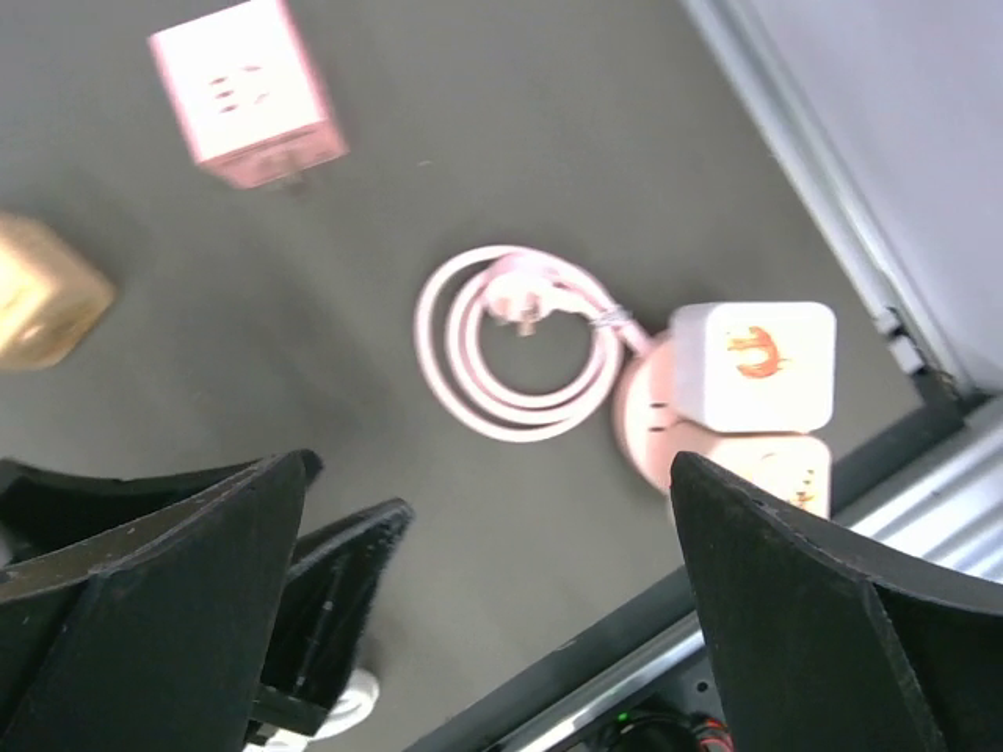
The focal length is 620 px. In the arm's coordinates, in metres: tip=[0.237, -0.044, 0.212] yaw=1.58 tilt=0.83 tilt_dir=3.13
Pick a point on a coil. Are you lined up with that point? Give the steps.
Coil: pixel (510, 428)
Where the gripper would land, going straight down: (483, 401)
Offset right in the image ≈ 0.016 m
Offset up in the image ≈ -0.016 m
Image right, in the arm's axes = (cos(yaw), sin(yaw)) = (cos(1.58), sin(1.58)) = (-0.009, 1.000)
Image up, in the arm's axes = (-sin(yaw), cos(yaw)) = (-1.000, -0.009)
Move = offset right · image right + offset up · image up = 0.016 · (-0.009, 1.000) + (-0.016) · (-1.000, -0.009) = (0.016, 0.016) m
Goal = tip + move = (0.237, -0.044) + (0.016, 0.016) = (0.253, -0.028) m
Distance to move = √(0.016² + 0.016²) = 0.023 m
Lined up (within 0.02 m)? 0.023 ≥ 0.02, so no
